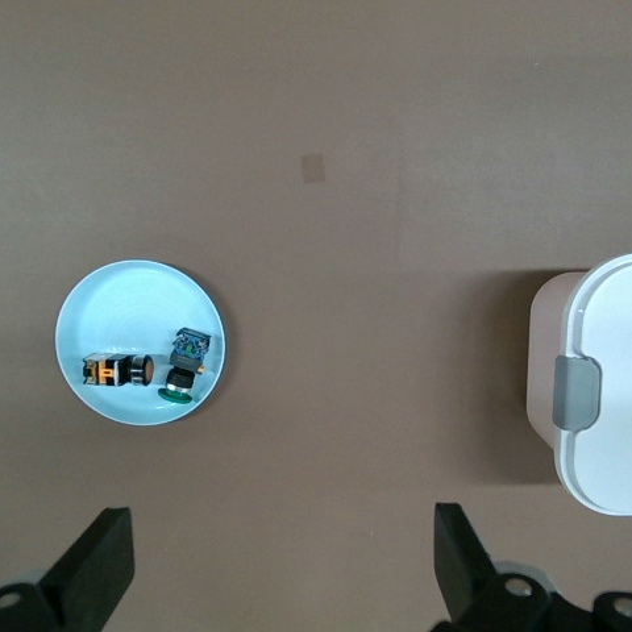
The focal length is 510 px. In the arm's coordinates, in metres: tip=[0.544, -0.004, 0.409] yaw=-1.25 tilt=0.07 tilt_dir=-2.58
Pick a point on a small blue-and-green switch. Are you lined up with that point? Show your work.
Small blue-and-green switch: at (183, 362)
Spot straight below the gripper: (303, 320)
Error right in the picture ~ -0.129 m
Error up in the picture ~ -0.038 m
Picture right, in the arm's axes = (cos(yaw), sin(yaw)) = (cos(-1.25), sin(-1.25)) = (0.315, -0.949)
Picture up, in the arm's axes = (-sin(yaw), cos(yaw)) = (0.949, 0.315)
Move = error right * picture right + error up * picture up = -0.129 * (0.315, -0.949) + (-0.038) * (0.949, 0.315) = (-0.077, 0.110) m
Goal = tip + move = (0.544, -0.004) + (-0.077, 0.110) = (0.467, 0.106) m
Distance to move = sqrt((-0.077)**2 + 0.110**2) = 0.134 m
Lined up (within 0.02 m)? 0.134 >= 0.02, so no
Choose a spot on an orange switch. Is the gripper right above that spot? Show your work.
Orange switch: at (113, 371)
Spot straight below the gripper: (303, 320)
Error right in the picture ~ -0.201 m
Error up in the picture ~ -0.045 m
Picture right, in the arm's axes = (cos(yaw), sin(yaw)) = (cos(-1.25), sin(-1.25)) = (0.315, -0.949)
Picture up, in the arm's axes = (-sin(yaw), cos(yaw)) = (0.949, 0.315)
Move = error right * picture right + error up * picture up = -0.201 * (0.315, -0.949) + (-0.045) * (0.949, 0.315) = (-0.106, 0.177) m
Goal = tip + move = (0.544, -0.004) + (-0.106, 0.177) = (0.438, 0.173) m
Distance to move = sqrt((-0.106)**2 + 0.177**2) = 0.206 m
Lined up (within 0.02 m)? 0.206 >= 0.02, so no
